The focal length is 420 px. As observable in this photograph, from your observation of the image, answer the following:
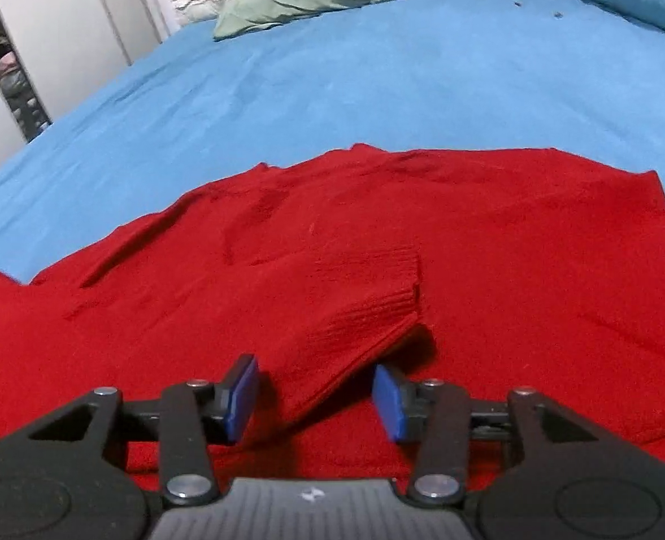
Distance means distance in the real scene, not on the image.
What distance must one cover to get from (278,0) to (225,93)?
21.54 inches

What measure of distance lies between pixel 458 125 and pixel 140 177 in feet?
0.848

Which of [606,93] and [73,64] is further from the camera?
[73,64]

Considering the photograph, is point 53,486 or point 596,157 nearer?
point 53,486

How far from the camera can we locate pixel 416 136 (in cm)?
27.3

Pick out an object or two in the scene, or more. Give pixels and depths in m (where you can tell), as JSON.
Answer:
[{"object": "wardrobe", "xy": [69, 13], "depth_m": 1.002}, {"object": "sweater", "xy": [504, 256]}, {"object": "ribbed sleeve cuff", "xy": [363, 306]}]

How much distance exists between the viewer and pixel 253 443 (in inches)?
4.67

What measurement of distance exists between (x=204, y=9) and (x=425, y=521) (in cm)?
151.0

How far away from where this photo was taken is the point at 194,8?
46.33 inches

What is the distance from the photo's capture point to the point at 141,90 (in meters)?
0.658

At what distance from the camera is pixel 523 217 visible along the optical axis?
165 mm

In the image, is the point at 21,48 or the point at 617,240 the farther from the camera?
the point at 21,48

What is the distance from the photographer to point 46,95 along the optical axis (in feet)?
3.221

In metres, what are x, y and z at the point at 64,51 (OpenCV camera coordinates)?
(-0.854, -0.714, 1.023)

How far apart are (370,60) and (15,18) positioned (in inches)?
44.17

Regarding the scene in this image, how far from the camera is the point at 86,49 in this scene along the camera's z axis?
1.112 metres

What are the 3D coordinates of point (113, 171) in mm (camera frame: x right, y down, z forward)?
(-210, -96, 360)

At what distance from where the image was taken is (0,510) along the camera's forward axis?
40 mm
